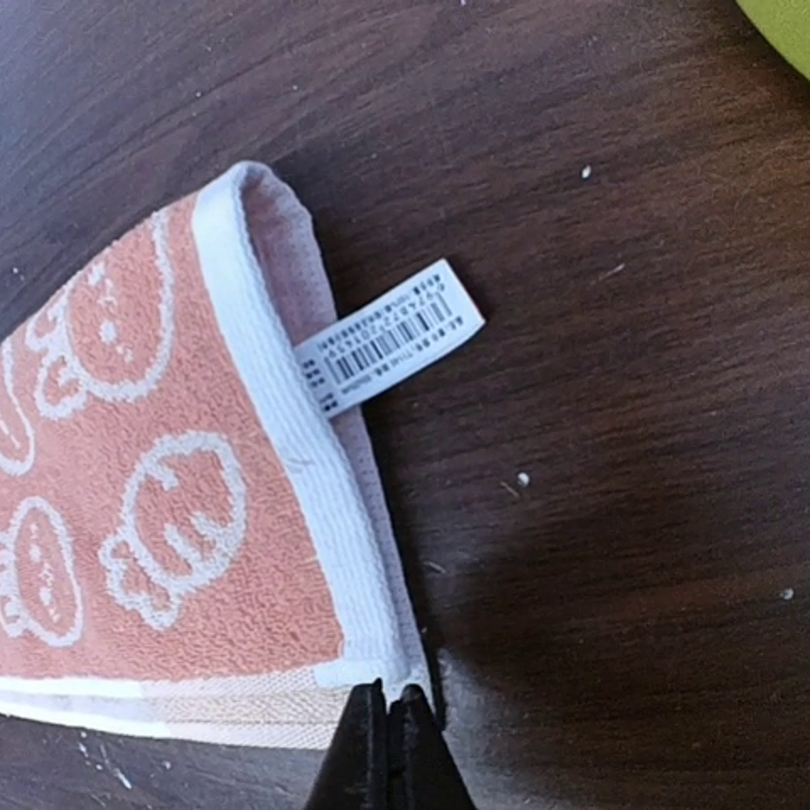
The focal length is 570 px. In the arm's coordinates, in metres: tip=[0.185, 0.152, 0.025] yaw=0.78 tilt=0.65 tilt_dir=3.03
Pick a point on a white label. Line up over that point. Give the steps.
White label: at (410, 328)
Going straight down, the gripper lands at: (424, 675)
Gap right in the image ≈ -0.001 m
Gap up in the image ≈ 0.070 m
Image right, in the arm's axes = (cos(yaw), sin(yaw)) = (cos(0.78), sin(0.78)) = (0.711, 0.703)
Image up, in the arm's axes = (-sin(yaw), cos(yaw)) = (-0.703, 0.711)
Move = gap right · image right + gap up · image up = -0.001 · (0.711, 0.703) + 0.070 · (-0.703, 0.711) = (-0.050, 0.049) m
New position = tip + move = (0.185, 0.152) + (-0.050, 0.049) = (0.135, 0.201) m
Length of the move = √((-0.050)² + 0.049²) = 0.070 m
Lined up before moving (within 0.02 m)? 0.070 ≥ 0.02, so no
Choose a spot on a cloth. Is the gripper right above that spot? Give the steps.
Cloth: at (129, 535)
Going straight down, the gripper lands at: (424, 675)
Gap right in the image ≈ -0.077 m
Gap up in the image ≈ 0.025 m
Image right, in the arm's axes = (cos(yaw), sin(yaw)) = (cos(0.78), sin(0.78)) = (0.711, 0.703)
Image up, in the arm's axes = (-sin(yaw), cos(yaw)) = (-0.703, 0.711)
Move = gap right · image right + gap up · image up = -0.077 · (0.711, 0.703) + 0.025 · (-0.703, 0.711) = (-0.072, -0.036) m
New position = tip + move = (0.185, 0.152) + (-0.072, -0.036) = (0.113, 0.116) m
Length of the move = √((-0.072)² + (-0.036)²) = 0.080 m
Lined up (within 0.02 m)? 0.080 ≥ 0.02, so no
